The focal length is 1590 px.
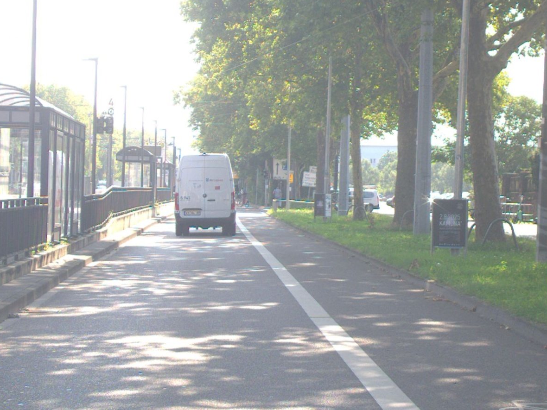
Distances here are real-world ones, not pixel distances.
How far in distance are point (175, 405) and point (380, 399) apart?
153 centimetres

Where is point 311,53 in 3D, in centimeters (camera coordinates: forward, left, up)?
(6364, -153, 603)

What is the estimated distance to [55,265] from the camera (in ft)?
85.0

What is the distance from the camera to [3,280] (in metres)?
20.2

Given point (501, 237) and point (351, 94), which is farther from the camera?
point (351, 94)

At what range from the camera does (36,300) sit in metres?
19.8

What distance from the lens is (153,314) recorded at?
1826 centimetres

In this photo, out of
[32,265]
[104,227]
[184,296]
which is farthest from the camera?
[104,227]

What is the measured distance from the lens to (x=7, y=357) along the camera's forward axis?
13.6 metres

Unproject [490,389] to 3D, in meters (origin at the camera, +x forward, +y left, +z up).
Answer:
(11.64, -1.58, -1.34)

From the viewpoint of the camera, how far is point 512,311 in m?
17.7

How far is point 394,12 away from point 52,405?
41.0m

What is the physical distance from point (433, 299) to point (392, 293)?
1051 mm

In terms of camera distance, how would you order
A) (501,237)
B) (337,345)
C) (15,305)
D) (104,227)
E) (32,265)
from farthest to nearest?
(104,227)
(501,237)
(32,265)
(15,305)
(337,345)

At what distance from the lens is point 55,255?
26534 mm

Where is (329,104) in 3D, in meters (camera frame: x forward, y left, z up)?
(71.19, -2.53, 4.44)

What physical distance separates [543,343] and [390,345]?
1467mm

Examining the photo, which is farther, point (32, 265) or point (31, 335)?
point (32, 265)

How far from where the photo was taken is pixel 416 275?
1023 inches

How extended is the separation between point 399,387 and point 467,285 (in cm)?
1001

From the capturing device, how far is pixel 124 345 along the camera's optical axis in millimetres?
14711

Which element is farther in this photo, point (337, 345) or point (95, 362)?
point (337, 345)

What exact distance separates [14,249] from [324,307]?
17.3 ft
